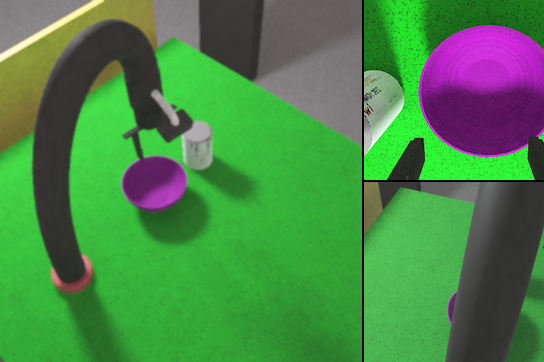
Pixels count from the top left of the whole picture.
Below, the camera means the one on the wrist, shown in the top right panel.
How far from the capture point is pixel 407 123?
356mm

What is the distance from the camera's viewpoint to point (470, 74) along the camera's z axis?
317mm

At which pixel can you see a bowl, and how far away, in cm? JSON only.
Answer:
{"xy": [488, 91], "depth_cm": 32.2}

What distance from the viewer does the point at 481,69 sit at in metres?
0.313

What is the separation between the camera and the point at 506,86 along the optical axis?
1.038 feet

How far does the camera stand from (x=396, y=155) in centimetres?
37.5

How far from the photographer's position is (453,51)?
290mm

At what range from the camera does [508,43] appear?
0.280 metres

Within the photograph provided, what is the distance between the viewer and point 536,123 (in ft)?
0.937
